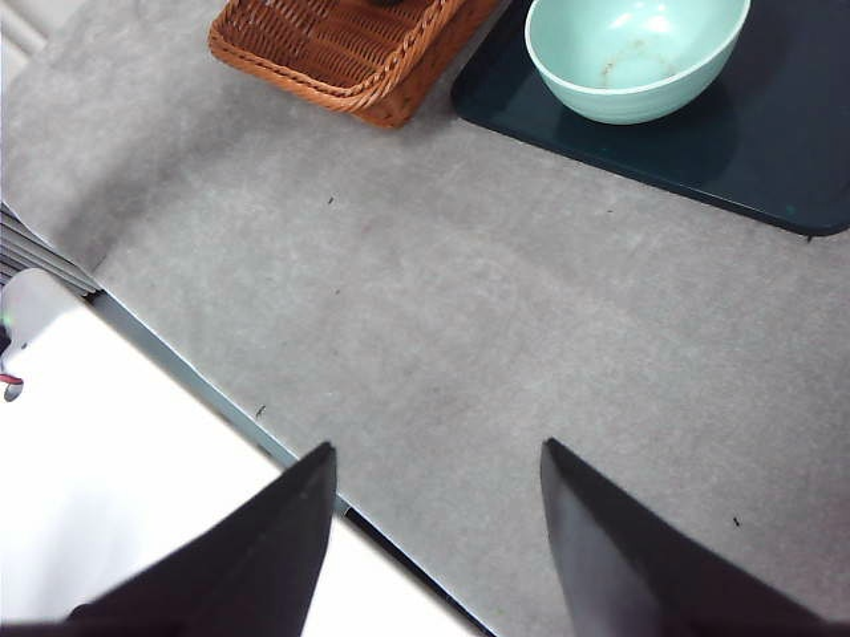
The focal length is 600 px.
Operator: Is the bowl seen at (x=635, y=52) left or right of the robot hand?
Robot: right
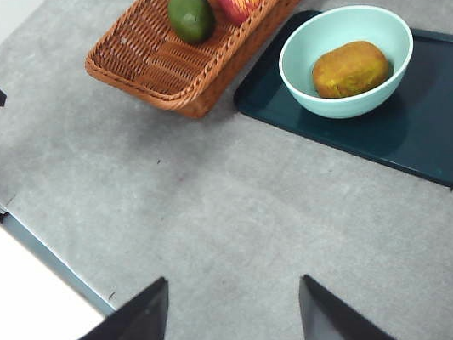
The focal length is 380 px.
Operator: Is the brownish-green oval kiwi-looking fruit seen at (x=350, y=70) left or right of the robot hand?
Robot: right
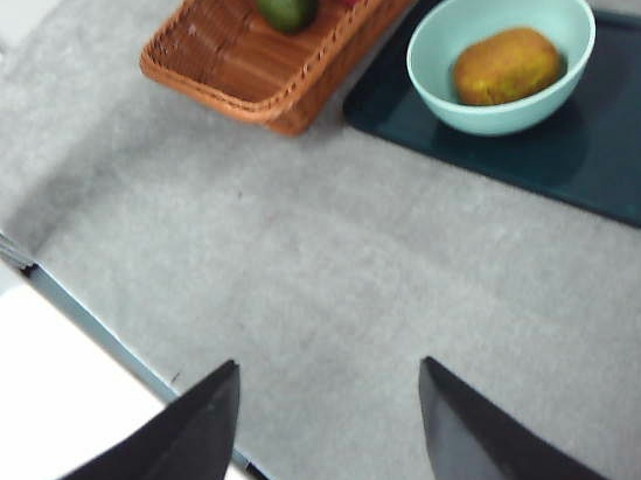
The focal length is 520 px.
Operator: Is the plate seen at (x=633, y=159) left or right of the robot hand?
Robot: right
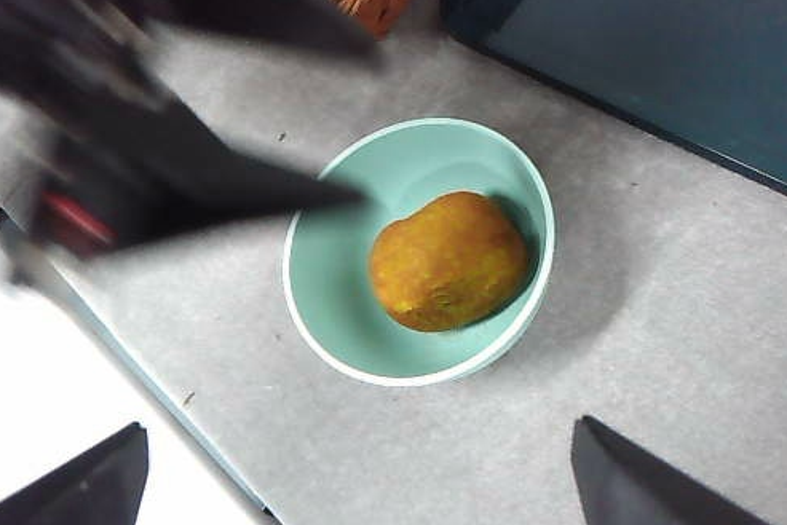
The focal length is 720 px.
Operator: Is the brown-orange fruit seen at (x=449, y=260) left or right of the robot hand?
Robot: right
